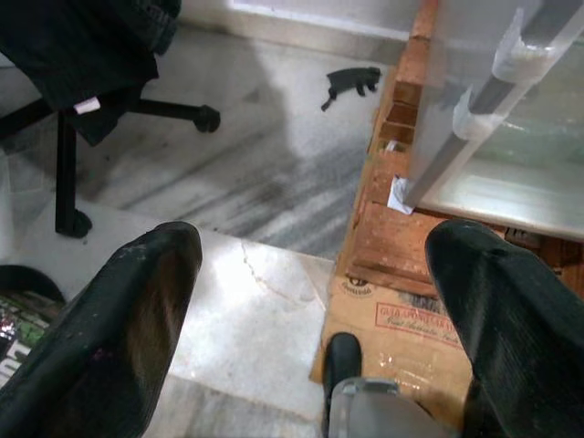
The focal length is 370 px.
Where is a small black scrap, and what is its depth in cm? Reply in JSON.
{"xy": [345, 79], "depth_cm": 83.2}
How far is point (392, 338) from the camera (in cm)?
67.2
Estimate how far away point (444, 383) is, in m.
0.647
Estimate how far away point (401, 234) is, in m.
0.535
